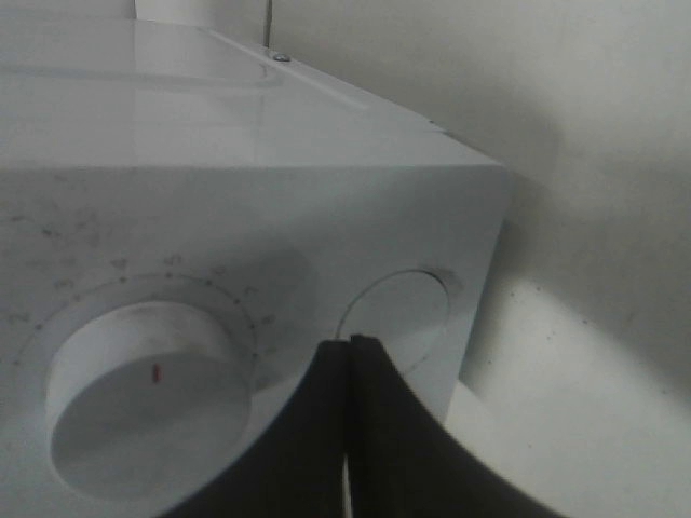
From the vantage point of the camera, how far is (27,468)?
0.379ft

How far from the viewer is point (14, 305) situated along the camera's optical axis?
0.327 ft

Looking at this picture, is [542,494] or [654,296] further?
[542,494]

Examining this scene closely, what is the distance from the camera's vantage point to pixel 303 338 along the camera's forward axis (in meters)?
0.134

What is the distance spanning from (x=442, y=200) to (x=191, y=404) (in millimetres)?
76

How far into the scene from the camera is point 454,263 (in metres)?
0.147

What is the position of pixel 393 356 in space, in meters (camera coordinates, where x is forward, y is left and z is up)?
(0.151, -0.014, -0.033)

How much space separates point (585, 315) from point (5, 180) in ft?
0.448

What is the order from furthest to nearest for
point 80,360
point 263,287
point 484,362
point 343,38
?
point 343,38, point 484,362, point 263,287, point 80,360

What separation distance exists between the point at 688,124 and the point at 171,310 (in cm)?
11.8

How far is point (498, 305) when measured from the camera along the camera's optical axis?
0.175 metres

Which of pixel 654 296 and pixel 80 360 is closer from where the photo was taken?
pixel 80 360

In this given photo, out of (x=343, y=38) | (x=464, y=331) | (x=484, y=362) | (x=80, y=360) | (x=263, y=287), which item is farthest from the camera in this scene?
(x=343, y=38)

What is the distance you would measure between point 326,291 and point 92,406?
0.055 meters

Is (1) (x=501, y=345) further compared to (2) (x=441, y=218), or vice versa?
(1) (x=501, y=345)

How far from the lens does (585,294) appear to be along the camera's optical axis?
145 mm

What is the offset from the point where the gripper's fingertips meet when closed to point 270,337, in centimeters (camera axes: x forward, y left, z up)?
(0.8, 1.8, 0.8)

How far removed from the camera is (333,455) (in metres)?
0.075

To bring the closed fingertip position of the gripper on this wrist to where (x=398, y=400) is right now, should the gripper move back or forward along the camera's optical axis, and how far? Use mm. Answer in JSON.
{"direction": "back", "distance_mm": 32}

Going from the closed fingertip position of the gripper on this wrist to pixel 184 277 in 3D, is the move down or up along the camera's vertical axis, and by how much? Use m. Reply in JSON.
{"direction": "up", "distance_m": 0.023}

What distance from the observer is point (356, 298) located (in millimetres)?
136

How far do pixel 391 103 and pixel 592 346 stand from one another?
119 millimetres

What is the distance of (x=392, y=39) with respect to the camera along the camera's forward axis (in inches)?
8.73

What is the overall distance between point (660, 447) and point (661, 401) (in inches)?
0.44

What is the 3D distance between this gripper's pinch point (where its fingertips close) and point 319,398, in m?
0.032

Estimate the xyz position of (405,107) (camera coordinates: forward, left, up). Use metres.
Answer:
(0.215, -0.024, 0.052)

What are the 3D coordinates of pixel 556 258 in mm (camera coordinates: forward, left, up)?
(153, -60, -6)
